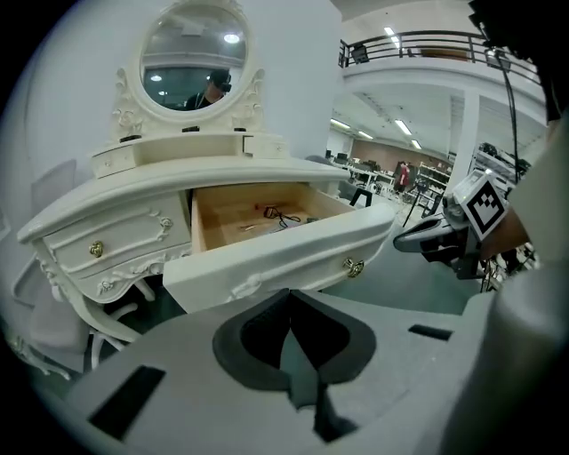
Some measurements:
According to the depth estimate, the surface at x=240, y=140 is 446 millimeters from the camera.
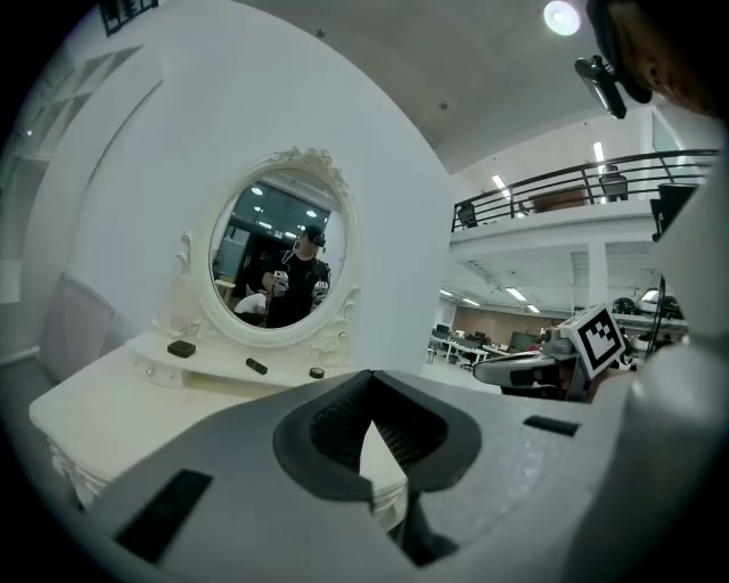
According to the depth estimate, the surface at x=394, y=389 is 82 millimeters from the camera.
